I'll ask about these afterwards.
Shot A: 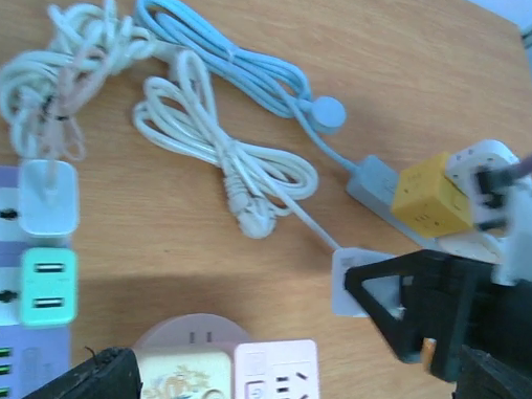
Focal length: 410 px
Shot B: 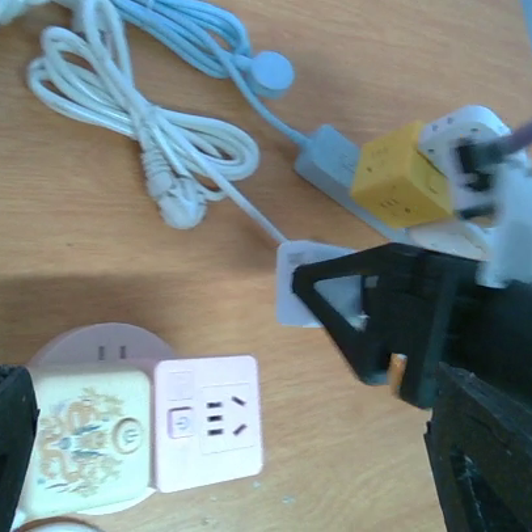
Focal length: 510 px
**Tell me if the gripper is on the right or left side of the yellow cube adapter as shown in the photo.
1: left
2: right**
1

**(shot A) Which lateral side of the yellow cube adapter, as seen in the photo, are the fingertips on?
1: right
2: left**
2

